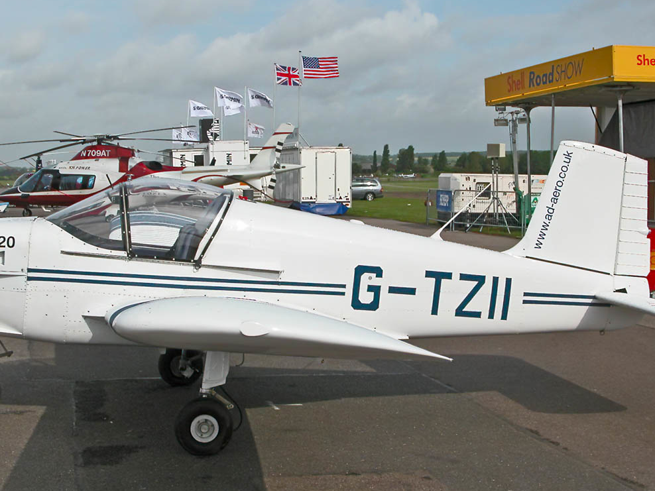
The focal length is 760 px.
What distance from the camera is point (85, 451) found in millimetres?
5338

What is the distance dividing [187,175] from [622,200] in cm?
1700

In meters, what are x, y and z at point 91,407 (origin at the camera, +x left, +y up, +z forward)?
(2.00, -1.38, 6.35)

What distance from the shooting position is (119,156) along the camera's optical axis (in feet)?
81.6

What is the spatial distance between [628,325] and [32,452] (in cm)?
487

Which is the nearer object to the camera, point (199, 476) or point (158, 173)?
point (199, 476)

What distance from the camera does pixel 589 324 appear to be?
6.50 metres

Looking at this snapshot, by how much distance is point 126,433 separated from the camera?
575 centimetres

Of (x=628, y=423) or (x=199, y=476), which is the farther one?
(x=628, y=423)

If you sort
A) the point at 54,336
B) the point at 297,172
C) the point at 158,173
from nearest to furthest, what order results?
1. the point at 54,336
2. the point at 158,173
3. the point at 297,172

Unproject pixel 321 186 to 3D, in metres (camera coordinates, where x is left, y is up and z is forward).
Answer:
(0.29, 2.65, 34.27)

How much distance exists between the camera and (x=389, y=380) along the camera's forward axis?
757cm

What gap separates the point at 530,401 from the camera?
6.87m

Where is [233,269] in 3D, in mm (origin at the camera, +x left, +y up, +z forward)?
(715, -181, 5733)

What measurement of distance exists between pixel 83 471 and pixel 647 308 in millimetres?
4440

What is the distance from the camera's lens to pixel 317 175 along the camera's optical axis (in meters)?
34.1

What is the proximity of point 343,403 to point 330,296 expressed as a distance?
133 centimetres

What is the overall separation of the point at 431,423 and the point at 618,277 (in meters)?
2.04

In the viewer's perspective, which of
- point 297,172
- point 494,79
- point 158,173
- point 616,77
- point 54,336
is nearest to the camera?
point 54,336

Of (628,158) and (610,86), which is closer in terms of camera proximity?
(628,158)

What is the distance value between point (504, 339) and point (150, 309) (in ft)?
19.8

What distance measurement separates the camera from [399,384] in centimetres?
743

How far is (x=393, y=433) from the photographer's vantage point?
591 cm
